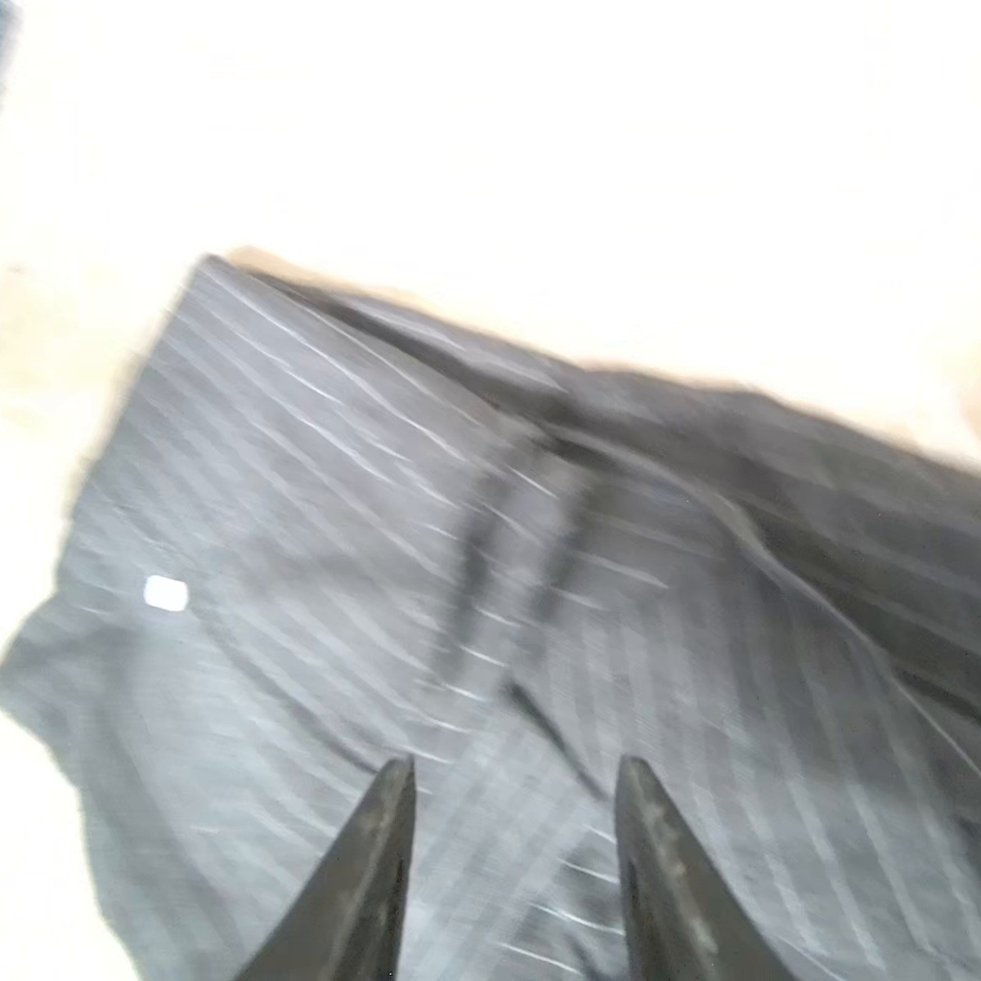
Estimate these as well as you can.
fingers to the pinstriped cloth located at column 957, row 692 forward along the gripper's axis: 0.031 metres.
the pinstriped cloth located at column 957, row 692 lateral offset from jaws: Right by 0.104 metres.
